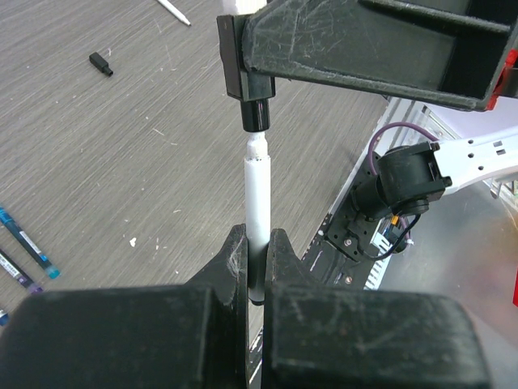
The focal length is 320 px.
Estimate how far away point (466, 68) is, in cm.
10.3
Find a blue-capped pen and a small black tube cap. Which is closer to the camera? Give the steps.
Blue-capped pen: pixel (51, 271), depth ≈ 32.9 cm
Small black tube cap: pixel (99, 62), depth ≈ 42.0 cm
Compare the depths: 32.9 < 42.0
Closer: blue-capped pen
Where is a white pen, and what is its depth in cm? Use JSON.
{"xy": [180, 16], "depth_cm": 50.0}
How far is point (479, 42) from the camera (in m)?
0.10
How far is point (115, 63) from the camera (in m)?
0.44
